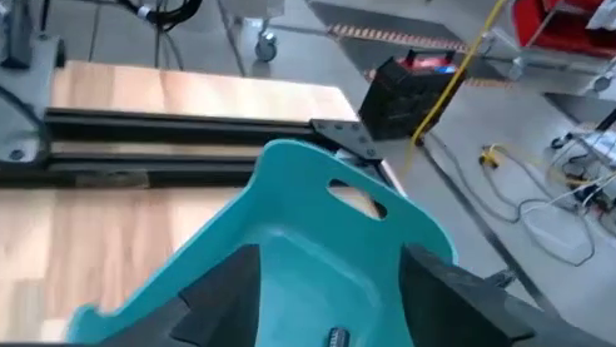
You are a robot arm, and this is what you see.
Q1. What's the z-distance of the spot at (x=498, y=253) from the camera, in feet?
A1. About 6 feet.

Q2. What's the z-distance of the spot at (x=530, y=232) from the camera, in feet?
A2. About 6 feet.

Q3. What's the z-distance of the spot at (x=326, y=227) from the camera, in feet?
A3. About 1 foot.

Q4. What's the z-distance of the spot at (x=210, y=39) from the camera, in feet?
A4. About 8 feet.

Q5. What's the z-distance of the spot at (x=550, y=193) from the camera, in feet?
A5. About 7 feet.

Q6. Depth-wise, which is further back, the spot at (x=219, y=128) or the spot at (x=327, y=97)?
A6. The spot at (x=327, y=97).

